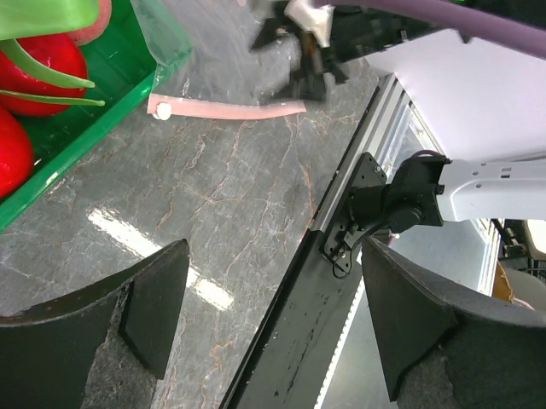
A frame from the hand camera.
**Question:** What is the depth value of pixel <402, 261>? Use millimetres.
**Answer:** About 113 millimeters.

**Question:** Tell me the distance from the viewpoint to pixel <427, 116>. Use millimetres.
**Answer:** About 703 millimeters.

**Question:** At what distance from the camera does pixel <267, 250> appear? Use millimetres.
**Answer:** About 414 millimeters.

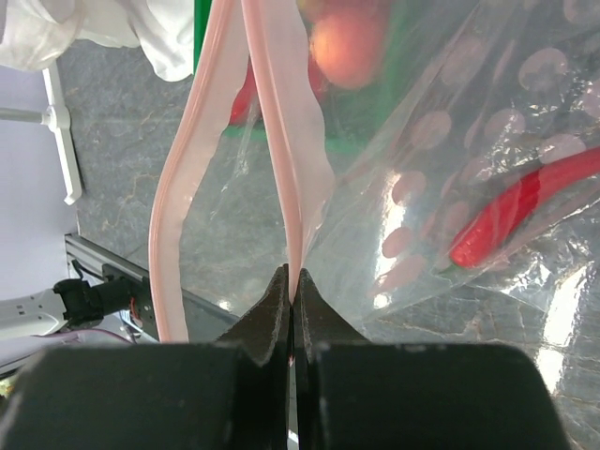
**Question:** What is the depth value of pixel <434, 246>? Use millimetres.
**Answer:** About 342 millimeters.

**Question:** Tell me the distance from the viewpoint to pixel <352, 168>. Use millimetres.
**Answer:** About 374 millimeters.

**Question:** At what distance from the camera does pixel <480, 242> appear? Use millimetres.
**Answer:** About 315 millimeters.

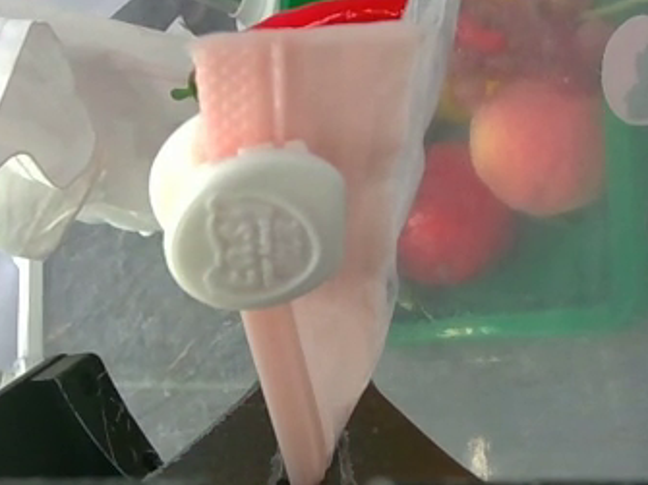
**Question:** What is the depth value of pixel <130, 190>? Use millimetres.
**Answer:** About 561 millimeters.

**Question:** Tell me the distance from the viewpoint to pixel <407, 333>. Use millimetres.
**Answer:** About 384 millimeters.

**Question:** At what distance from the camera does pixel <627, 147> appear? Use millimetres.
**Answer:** About 349 millimeters.

